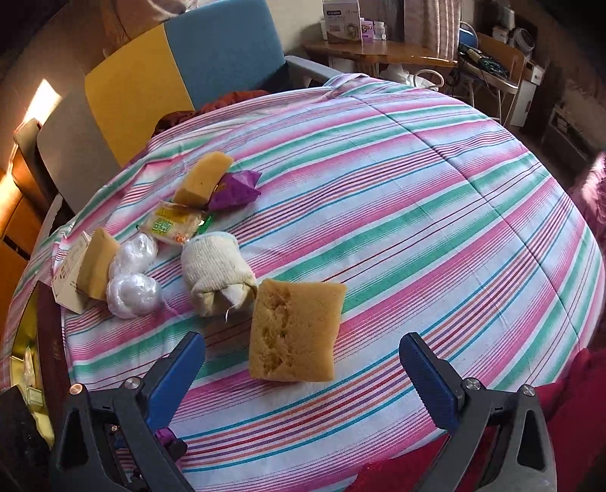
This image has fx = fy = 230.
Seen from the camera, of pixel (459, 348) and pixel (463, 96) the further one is pixel (463, 96).
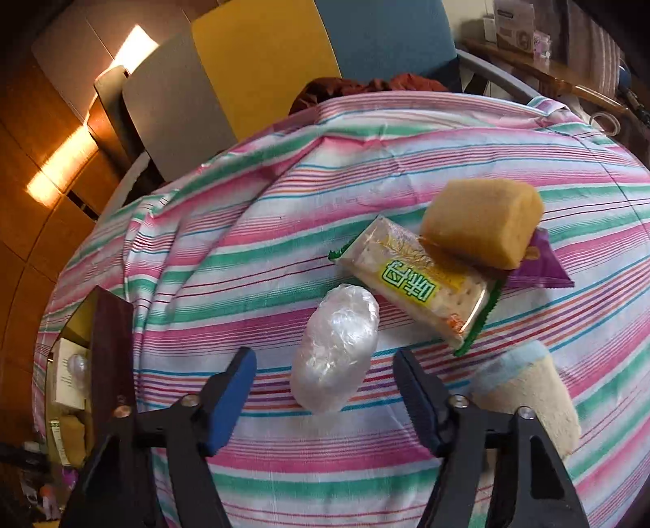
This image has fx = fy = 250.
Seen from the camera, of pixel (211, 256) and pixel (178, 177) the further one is pixel (178, 177).
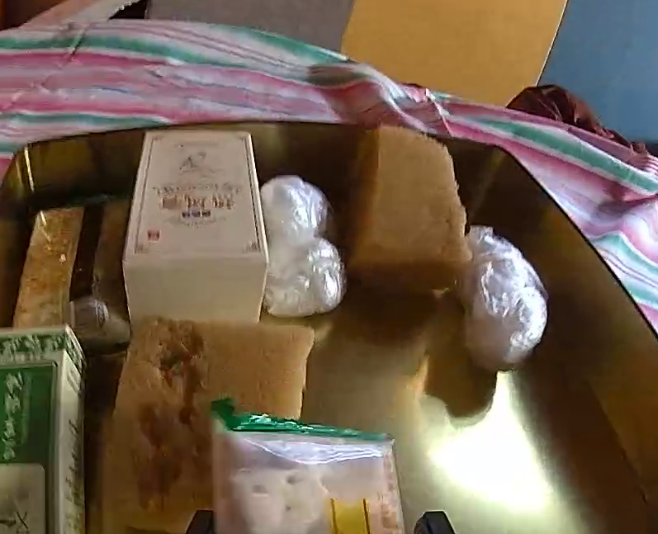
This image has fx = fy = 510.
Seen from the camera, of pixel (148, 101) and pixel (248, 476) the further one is pixel (148, 101).
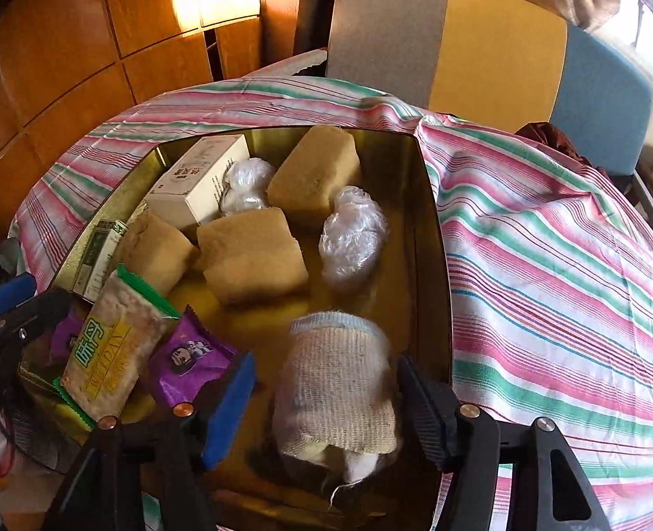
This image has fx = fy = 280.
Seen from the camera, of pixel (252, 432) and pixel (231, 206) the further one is pixel (231, 206).
